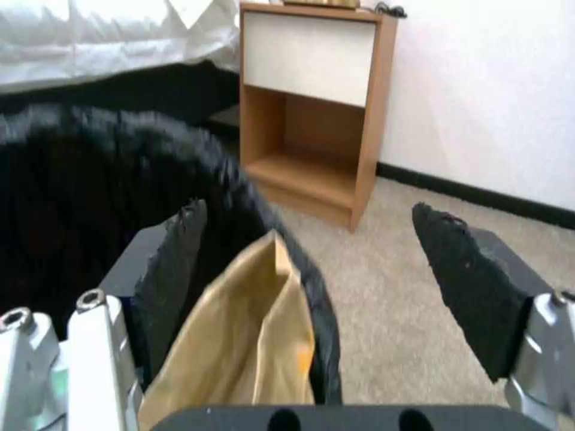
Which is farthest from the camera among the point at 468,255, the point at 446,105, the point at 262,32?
the point at 446,105

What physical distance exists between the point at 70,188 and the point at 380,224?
2.715ft

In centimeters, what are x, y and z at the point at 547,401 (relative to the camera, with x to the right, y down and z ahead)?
(6.5, 3.5, 7.3)

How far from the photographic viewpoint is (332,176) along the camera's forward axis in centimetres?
96.9

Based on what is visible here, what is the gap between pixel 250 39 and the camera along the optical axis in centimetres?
81.1

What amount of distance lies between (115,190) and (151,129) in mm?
45

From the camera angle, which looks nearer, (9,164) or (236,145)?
(9,164)

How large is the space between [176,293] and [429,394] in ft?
1.75

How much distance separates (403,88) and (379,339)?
73.5 cm

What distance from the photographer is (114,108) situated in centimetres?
62.6

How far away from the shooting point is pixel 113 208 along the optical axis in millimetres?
214

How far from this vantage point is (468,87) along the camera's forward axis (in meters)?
0.96

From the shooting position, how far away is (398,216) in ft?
3.11

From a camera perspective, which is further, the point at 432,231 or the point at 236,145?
the point at 236,145

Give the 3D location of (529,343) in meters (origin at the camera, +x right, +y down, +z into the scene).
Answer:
(0.063, 0.025, 0.076)

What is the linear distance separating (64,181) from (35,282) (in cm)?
6.0

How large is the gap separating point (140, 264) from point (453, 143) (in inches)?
44.88

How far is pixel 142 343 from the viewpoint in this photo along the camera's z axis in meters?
0.08

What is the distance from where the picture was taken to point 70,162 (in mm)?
193

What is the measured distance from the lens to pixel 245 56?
2.738 ft

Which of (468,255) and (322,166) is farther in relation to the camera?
(322,166)

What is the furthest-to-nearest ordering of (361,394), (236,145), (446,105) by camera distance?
(236,145) → (446,105) → (361,394)

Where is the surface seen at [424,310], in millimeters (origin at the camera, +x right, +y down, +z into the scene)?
(305, 161, 651)
